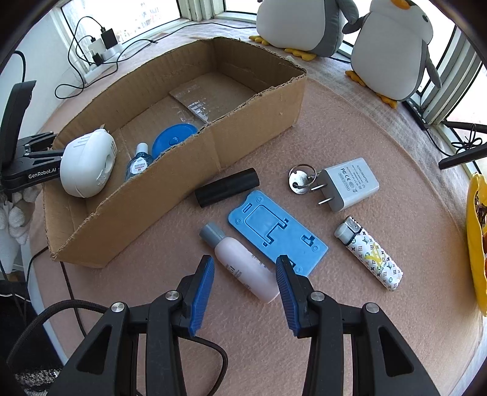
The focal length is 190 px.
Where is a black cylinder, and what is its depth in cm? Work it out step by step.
Position in the image: (227, 187)
Edges: (196, 199), (257, 175)
Size in the image = √((257 - 196)² + (199 - 175)²) = 66 px
Real size ≈ 5.2 cm
Depth = focal length · real size / size in the image = 190 · 5.2 / 66 = 15.0 cm
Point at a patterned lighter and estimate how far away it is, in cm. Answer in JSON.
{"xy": [370, 253], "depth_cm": 12.7}
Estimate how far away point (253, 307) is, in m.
0.13
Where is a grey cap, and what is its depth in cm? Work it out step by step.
Position in the image: (212, 234)
Edges: (203, 226), (219, 242)
Size in the image = √((219 - 203)² + (242 - 226)²) = 23 px
Real size ≈ 1.7 cm
Depth = focal length · real size / size in the image = 190 · 1.7 / 23 = 14.0 cm
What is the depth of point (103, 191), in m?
0.16
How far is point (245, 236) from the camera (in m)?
0.14
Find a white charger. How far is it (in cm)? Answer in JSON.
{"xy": [347, 183], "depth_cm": 13.4}
